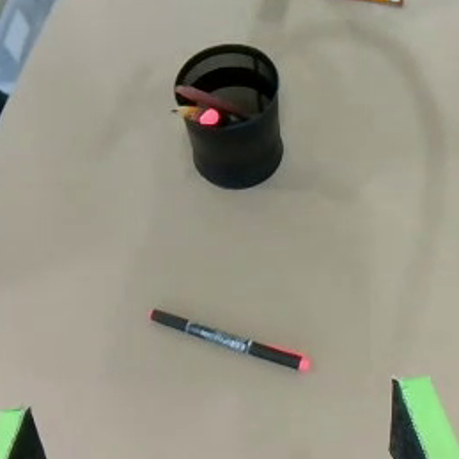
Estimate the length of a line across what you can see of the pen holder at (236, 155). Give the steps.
Physical size ≈ 12.4 cm
Edge pixels: (218, 46), (252, 185)
Apparent size = √((252 - 218)² + (185 - 46)²) = 143 px
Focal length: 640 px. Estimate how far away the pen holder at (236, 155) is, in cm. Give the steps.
Distance = focal length · physical size / apparent size = 640 · 12.4 / 143 = 55.5 cm
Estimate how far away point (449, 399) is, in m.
0.47
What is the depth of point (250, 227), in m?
0.56
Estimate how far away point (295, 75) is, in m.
0.61
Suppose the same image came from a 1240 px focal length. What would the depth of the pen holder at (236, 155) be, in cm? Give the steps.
Distance = focal length · physical size / apparent size = 1240 · 12.4 / 143 = 107.5 cm
